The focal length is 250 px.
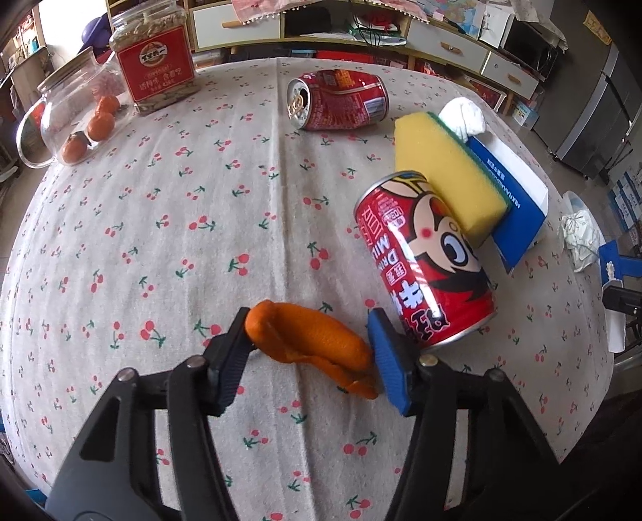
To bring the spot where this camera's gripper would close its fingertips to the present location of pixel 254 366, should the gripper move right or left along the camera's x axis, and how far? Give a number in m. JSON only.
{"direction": "left", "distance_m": 0.028}

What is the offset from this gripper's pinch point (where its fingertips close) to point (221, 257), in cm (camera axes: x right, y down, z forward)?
(-5.2, -3.1, 0.8)

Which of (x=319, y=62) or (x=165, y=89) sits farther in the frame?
(x=319, y=62)

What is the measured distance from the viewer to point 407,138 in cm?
13.5

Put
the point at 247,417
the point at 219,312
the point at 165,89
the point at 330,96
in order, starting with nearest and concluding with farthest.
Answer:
the point at 247,417 < the point at 219,312 < the point at 330,96 < the point at 165,89

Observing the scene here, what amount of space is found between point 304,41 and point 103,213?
107.2cm

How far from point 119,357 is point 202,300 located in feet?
0.222

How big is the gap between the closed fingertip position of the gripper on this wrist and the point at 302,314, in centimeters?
2.9

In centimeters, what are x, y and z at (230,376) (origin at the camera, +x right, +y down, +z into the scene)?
(-2.9, 4.5, 7.8)

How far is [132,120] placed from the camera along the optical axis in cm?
21.5

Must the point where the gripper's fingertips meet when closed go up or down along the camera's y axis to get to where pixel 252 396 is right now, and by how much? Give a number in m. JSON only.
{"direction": "down", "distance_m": 0.036}

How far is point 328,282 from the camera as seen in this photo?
0.137 m

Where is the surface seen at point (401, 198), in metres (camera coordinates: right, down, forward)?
(0.044, -0.026, 0.112)

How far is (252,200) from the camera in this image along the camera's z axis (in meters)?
0.158

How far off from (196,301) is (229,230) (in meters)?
0.048

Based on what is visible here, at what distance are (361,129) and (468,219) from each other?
0.482 ft

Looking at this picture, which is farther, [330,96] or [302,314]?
[330,96]

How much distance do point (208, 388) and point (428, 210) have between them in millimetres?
117

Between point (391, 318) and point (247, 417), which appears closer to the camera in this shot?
point (247, 417)

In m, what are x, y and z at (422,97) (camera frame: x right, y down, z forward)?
(0.152, -0.210, 0.263)

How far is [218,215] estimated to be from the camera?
0.152 m

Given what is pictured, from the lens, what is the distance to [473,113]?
0.111 metres

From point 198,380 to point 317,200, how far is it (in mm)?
132

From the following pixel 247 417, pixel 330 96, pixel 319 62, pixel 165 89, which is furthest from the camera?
pixel 319 62

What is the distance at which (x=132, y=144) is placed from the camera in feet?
0.621

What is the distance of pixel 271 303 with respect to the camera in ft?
0.334

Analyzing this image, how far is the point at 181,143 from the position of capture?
18.7 cm
